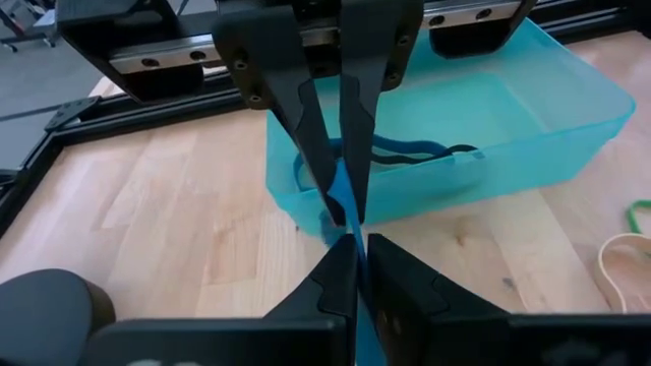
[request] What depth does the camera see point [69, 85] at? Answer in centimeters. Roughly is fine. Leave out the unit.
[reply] 255
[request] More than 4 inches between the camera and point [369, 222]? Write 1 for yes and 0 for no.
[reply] 1
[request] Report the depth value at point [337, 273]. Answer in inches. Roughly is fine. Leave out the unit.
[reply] 3
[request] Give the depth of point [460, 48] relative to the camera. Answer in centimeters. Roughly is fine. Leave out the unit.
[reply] 16
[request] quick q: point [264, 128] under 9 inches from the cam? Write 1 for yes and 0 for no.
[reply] 0
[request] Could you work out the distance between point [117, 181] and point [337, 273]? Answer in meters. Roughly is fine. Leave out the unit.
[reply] 0.39
